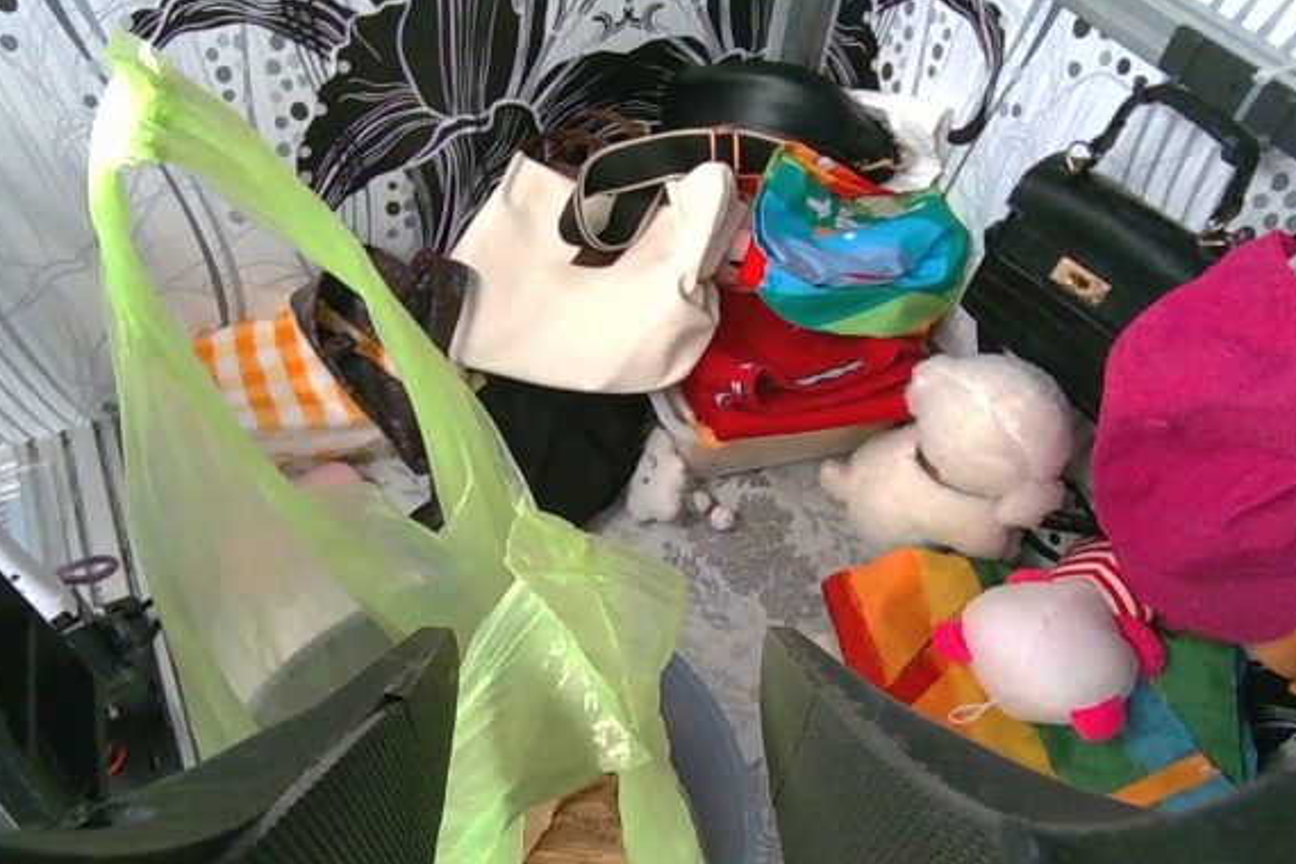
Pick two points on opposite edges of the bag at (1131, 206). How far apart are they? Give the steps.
True size ≈ 20.0 cm
Edge pixels: (1014, 350), (1211, 109)
Size in pixels = √((1211 - 1014)² + (350 - 109)²) = 311 px
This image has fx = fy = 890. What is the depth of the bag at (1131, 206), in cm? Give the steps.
Depth = focal length × true size / size in pixels = 890 × 20.0 / 311 = 57.2 cm
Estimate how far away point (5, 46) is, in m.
0.607
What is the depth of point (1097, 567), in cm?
68.1
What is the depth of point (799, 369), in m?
0.755
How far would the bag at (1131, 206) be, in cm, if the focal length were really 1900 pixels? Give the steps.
Depth = focal length × true size / size in pixels = 1900 × 20.0 / 311 = 122.2 cm
